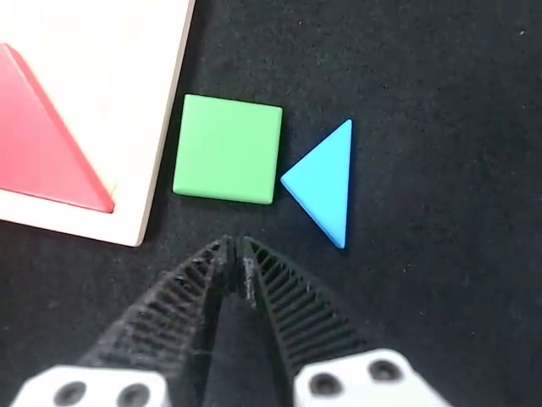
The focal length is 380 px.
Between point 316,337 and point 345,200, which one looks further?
point 345,200

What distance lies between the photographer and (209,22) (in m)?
0.15

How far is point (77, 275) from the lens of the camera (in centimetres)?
14.5

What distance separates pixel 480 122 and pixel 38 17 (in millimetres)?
181

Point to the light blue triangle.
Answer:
[326, 182]

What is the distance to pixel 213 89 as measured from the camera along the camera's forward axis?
0.502 ft

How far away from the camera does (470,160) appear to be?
158 millimetres

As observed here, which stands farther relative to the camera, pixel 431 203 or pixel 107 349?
pixel 431 203

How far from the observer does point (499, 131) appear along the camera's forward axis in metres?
0.16

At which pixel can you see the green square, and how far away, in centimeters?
(227,148), 14.2 centimeters

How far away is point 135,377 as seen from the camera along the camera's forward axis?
0.07 metres

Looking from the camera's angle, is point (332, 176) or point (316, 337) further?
point (332, 176)

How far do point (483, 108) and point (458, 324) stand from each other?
0.289 feet

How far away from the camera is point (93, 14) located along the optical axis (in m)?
0.15

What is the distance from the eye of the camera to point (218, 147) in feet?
0.47

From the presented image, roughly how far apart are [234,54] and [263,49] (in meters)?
0.01

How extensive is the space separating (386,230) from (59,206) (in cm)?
12.4

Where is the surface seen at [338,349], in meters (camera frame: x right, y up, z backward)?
(0.016, -0.033, -0.085)

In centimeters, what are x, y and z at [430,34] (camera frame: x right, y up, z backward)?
(6.8, 6.8, -16.0)
